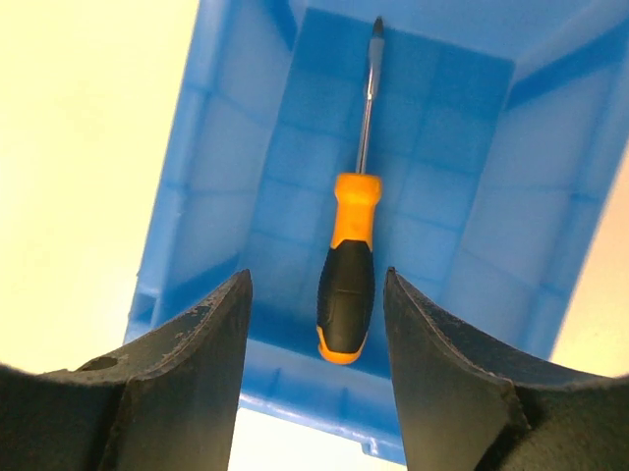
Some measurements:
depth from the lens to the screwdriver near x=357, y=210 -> 22.8 cm
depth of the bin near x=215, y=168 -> 17.6 cm
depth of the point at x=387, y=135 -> 24.8 cm
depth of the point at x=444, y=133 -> 24.5 cm
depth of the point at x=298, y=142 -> 25.2 cm
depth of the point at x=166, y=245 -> 15.3 cm
